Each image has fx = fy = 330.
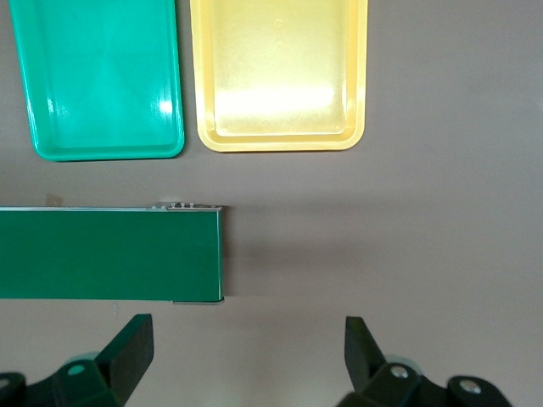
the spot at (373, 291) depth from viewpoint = 59.0 cm.
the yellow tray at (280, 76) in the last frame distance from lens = 52.7 cm.
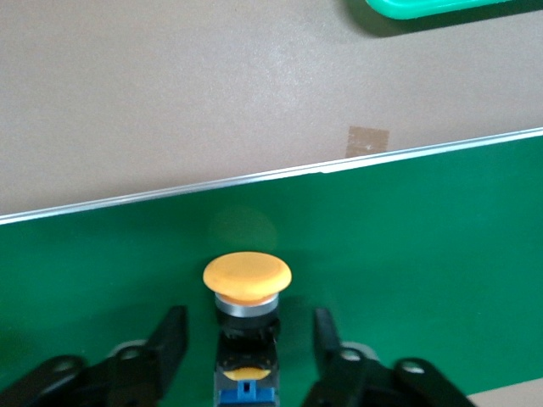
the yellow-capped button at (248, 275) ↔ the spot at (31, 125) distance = 17.1 cm.
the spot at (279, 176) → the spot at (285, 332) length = 8.3 cm.
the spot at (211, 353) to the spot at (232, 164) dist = 11.6 cm.
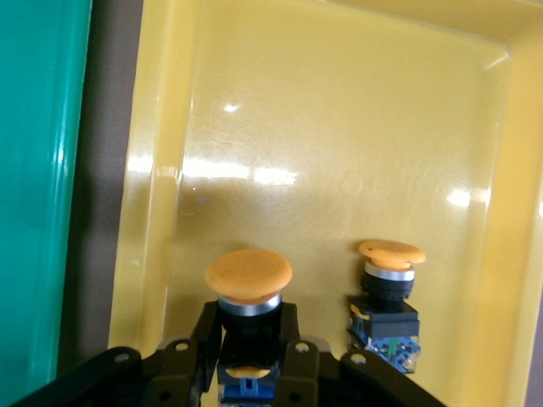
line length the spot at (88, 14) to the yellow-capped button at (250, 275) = 14.9 cm.
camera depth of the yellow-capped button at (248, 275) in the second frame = 14.2 cm.
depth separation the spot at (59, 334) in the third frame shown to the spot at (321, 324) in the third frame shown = 5.0 cm.
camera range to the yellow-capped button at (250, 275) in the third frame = 14.1 cm.
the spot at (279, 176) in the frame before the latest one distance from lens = 15.8 cm.
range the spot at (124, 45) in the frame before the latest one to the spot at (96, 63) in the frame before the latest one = 2.0 cm.
